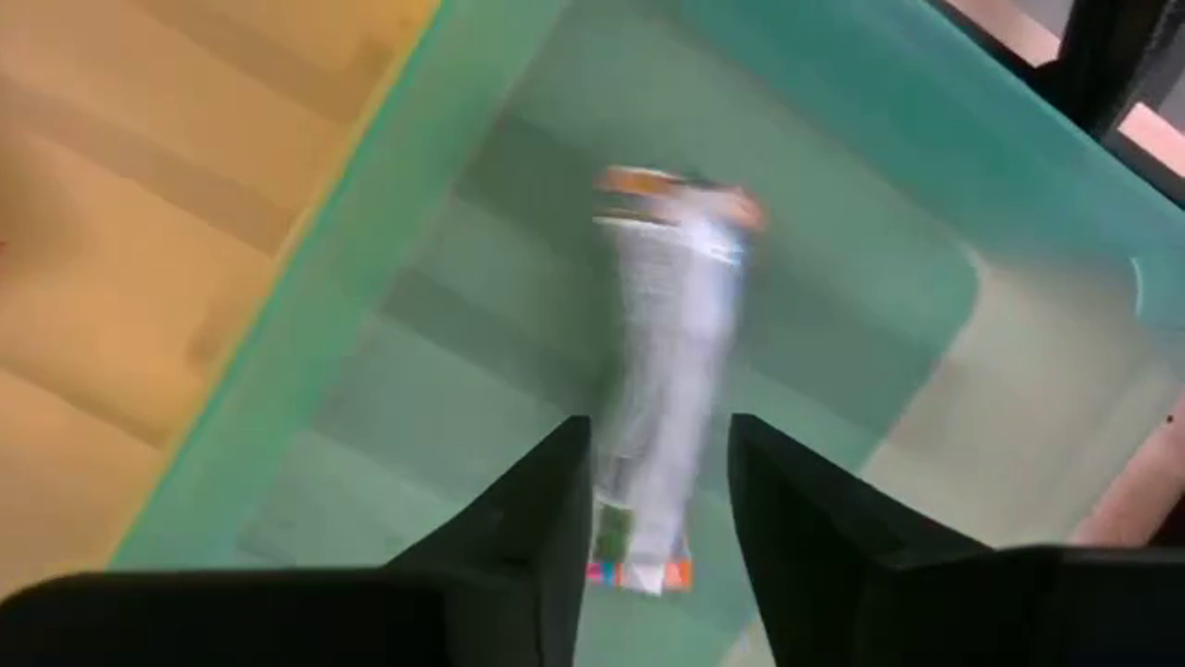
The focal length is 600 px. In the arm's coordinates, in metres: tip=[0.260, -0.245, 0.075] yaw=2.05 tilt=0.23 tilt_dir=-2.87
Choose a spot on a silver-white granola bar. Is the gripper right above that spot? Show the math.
Silver-white granola bar: pixel (665, 317)
Where the gripper would land: (632, 378)
Offset right in the picture ~ 0.007 m
Offset up in the picture ~ 0.016 m
Picture right, in the arm's axes = (cos(yaw), sin(yaw)) = (cos(2.05), sin(2.05)) = (-0.461, 0.887)
Picture up, in the arm's axes = (-sin(yaw), cos(yaw)) = (-0.887, -0.461)
Move = offset right * picture right + offset up * picture up = 0.007 * (-0.461, 0.887) + 0.016 * (-0.887, -0.461) = (-0.017, -0.001) m
Target = tip + move = (0.260, -0.245) + (-0.017, -0.001) = (0.243, -0.246) m
Distance to move = sqrt((-0.017)**2 + (-0.001)**2) = 0.017 m
Lined up (within 0.02 m)? 0.017 < 0.02, so yes
